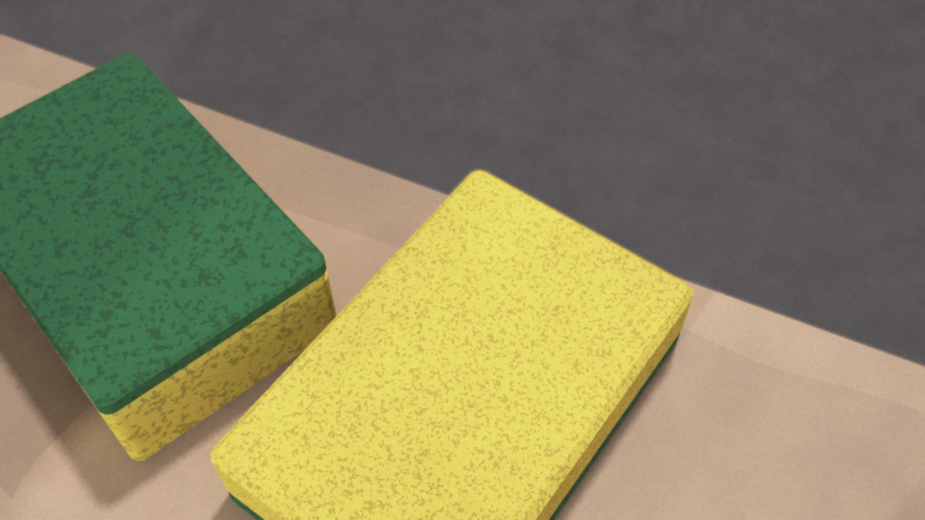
Question: What's the camera's distance to the spot at (x=673, y=269)? Measure in centimeters. Roughly is fine.
Answer: 128

Question: Along the viewing direction, how far away is the sponge located at (x=462, y=373)? Measure in centimeters. Roughly is fine.
Answer: 24

Question: Of the two, the spot at (x=535, y=42) and the spot at (x=290, y=360), which one is farther back?
Answer: spot at (x=535, y=42)

Question: the spot at (x=770, y=165) further from lens than the spot at (x=461, y=343)
Answer: Yes

Question: What's the distance from my viewpoint to the spot at (x=368, y=395)? Measure in centimeters. Roughly is fine.
Answer: 24

Question: how far apart the sponge located at (x=462, y=373) and the spot at (x=290, y=360)
Measure in centimeters. Roughly is fine.
Answer: 6

Question: Judging from the image, how far is the spot at (x=535, y=42) from the spot at (x=368, y=395)? Measure in centimeters. Roughly is fine.
Answer: 134

Question: depth of the spot at (x=418, y=146)
Measure in centimeters. Roughly is fine.
Answer: 140

